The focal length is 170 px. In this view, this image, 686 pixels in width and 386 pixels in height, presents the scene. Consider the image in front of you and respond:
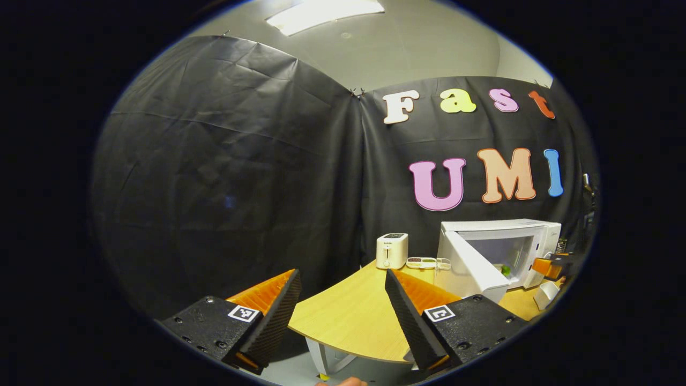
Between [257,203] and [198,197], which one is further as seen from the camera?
[257,203]

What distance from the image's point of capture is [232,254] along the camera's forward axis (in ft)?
1.390

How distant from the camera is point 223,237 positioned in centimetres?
41.1

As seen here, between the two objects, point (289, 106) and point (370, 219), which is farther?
point (370, 219)

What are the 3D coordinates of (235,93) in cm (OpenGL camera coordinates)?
(-40.0, 43.2, -43.4)

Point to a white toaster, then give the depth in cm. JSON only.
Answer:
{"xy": [392, 250], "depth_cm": 70.6}

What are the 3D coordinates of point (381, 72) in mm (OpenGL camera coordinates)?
(354, 1287, -1161)

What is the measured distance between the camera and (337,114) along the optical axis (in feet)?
3.099

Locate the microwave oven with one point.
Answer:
(498, 252)

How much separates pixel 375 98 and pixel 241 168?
1183 millimetres

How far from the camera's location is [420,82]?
92.6 cm

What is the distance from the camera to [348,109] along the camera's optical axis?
3.495 feet

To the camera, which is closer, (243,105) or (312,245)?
(243,105)

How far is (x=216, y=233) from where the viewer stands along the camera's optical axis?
39.4 centimetres

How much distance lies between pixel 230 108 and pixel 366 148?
0.879 m

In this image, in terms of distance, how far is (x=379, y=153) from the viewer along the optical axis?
1056mm

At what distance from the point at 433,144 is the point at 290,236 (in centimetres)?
90.7

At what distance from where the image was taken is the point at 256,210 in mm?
516

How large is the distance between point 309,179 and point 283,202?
0.580ft
